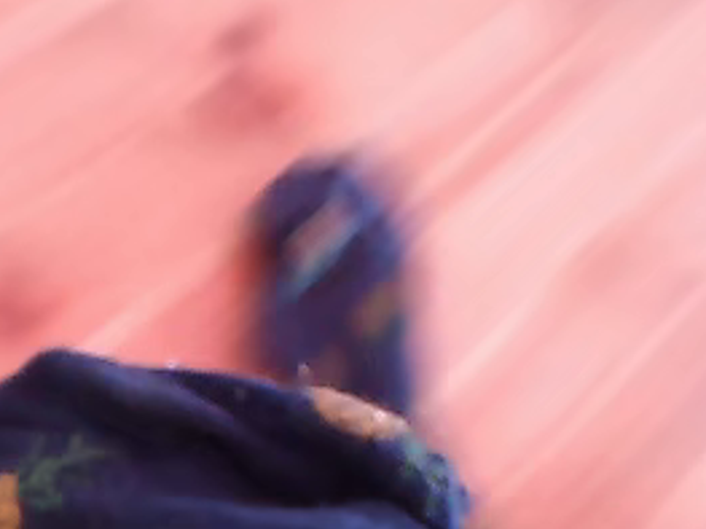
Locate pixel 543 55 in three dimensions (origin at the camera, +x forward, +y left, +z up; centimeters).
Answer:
(59.7, -8.9, 9.7)

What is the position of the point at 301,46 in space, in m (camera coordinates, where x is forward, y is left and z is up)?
(0.521, 0.022, 0.089)

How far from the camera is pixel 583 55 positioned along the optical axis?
613 mm

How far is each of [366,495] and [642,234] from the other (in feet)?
1.491

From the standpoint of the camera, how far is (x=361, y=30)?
0.543 m

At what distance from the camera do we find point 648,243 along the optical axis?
0.578 metres

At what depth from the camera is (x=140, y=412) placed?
140 millimetres

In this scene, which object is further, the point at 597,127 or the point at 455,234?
the point at 597,127

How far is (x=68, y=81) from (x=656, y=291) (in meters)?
0.279

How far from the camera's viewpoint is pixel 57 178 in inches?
17.00

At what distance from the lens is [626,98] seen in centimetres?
61.6

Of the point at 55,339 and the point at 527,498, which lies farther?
the point at 527,498

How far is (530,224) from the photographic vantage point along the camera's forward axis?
1.782 ft

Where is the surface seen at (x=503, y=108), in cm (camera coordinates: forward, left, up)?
(56.7, -6.7, 6.9)

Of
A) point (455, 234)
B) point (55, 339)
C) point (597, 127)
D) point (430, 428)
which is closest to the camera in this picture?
point (55, 339)

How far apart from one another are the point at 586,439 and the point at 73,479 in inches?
15.52

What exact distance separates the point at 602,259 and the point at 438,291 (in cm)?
9.7

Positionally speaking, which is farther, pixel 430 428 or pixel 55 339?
pixel 430 428

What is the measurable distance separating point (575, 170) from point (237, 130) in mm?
173

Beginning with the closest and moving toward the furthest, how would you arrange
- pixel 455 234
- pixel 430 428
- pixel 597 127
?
pixel 430 428, pixel 455 234, pixel 597 127

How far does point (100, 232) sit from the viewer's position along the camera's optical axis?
430 millimetres

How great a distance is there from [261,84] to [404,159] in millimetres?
68

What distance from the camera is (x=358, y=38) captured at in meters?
0.539
